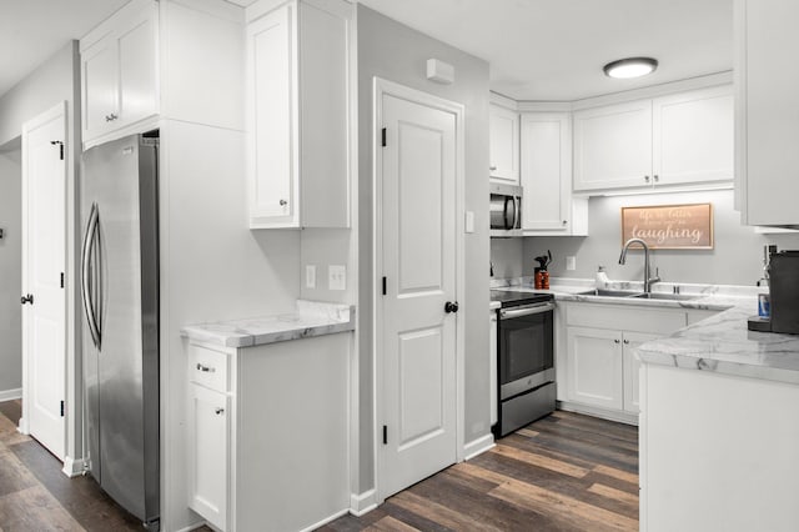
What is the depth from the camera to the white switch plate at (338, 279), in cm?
274.2
